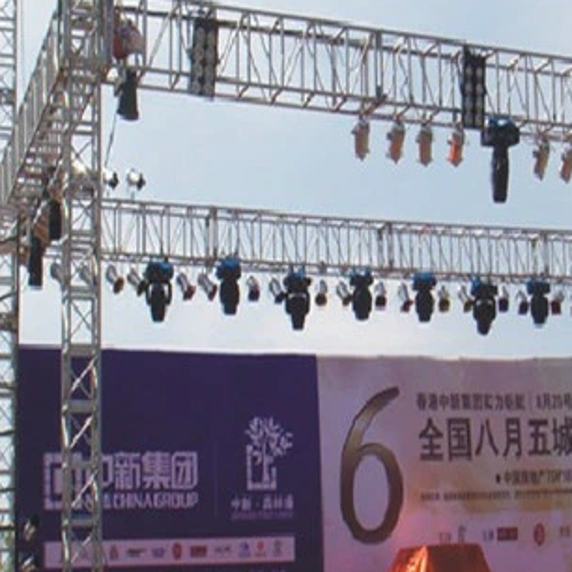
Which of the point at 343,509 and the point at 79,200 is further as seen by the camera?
the point at 343,509

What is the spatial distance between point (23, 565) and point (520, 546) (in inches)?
353

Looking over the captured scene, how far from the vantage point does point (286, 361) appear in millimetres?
23222

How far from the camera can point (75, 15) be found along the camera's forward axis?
50.3 ft

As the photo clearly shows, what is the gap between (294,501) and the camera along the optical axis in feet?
75.5

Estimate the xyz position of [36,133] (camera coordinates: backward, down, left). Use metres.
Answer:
(-16.54, -1.63, 2.67)

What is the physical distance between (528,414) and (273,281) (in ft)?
15.9

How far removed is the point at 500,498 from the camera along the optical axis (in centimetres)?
2434

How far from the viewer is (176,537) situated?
2213 cm

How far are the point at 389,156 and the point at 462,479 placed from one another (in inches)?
337

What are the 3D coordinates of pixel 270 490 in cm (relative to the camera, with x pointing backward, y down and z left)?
(-2289, 304, 23)

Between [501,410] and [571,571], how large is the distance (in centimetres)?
279

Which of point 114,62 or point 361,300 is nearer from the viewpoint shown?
point 114,62

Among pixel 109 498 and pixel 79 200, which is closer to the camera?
pixel 79 200

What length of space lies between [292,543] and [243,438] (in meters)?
1.73

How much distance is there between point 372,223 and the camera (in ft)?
79.1

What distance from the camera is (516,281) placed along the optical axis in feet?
81.6

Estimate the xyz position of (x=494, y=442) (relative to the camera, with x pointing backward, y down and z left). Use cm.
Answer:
(-2447, 251, -335)

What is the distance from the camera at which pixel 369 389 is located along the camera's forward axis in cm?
2371

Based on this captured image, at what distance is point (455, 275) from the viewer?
24533 mm

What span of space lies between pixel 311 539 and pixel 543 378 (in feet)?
16.0
